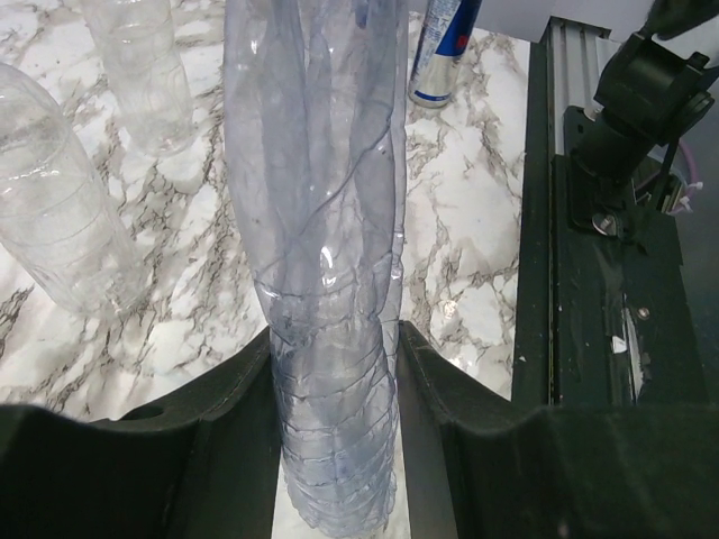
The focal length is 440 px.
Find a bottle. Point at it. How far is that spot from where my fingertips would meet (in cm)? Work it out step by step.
Where the fingertips would meet: pixel (343, 330), depth ≈ 14.9 cm
Bottle: pixel (133, 30), depth ≈ 32.2 cm
Ahead = object depth - fingertip depth = 32.2 - 14.9 = 17.3 cm
Right of the fingertips ≈ -16.4 cm
Down from the fingertips ≈ -20.0 cm
Distance = √(ahead² + right² + down²) = √(17.3² + (-16.4)² + (-20.0)²) = 31.1 cm
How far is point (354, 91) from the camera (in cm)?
7.4
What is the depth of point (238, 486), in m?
0.08
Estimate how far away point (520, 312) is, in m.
0.38
